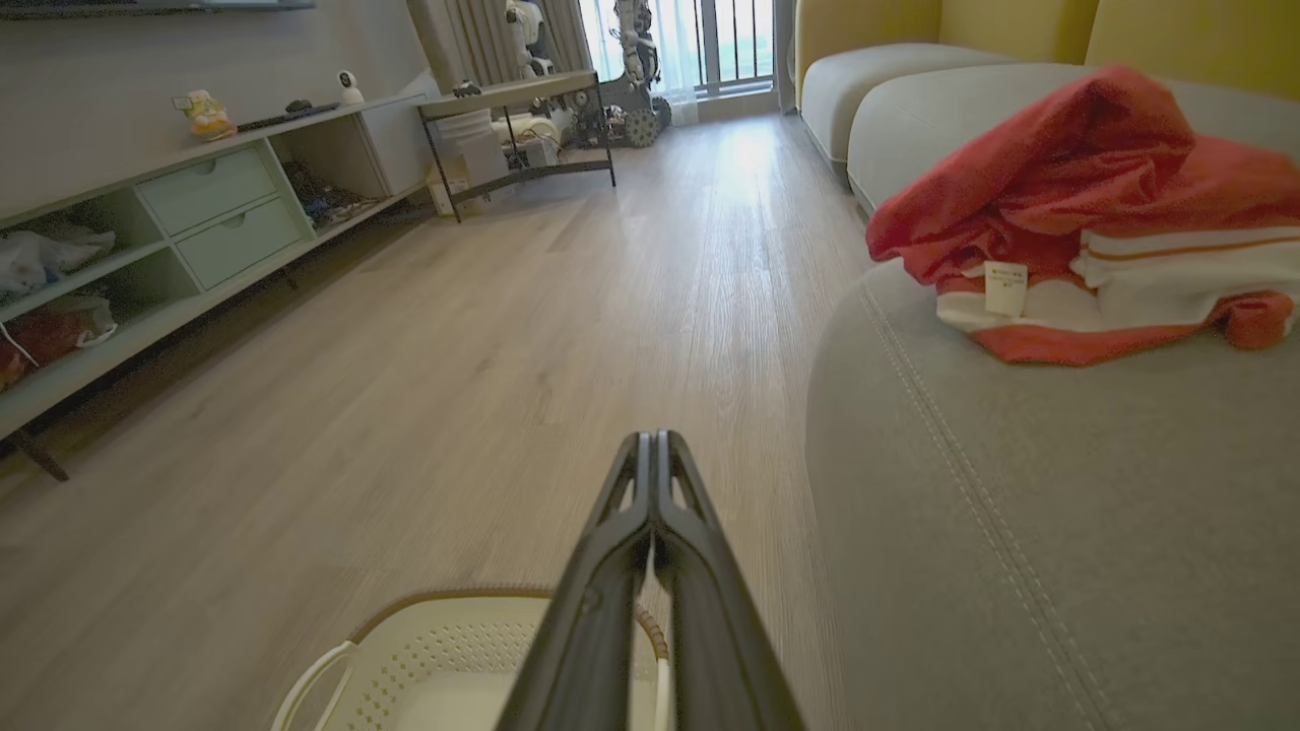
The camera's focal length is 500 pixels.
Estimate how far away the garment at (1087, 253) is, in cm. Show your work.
Real size ≈ 14.2 cm
Endpoints: (1071, 83), (1098, 360)
Size in the image = √((1098 − 1071)² + (360 − 83)²) = 278 px
Depth = focal length × real size ÷ size in the image = 500 × 14.2 ÷ 278 = 25.5 cm
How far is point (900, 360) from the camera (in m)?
0.356
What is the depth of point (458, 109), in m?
2.006
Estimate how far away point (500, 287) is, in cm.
153.1
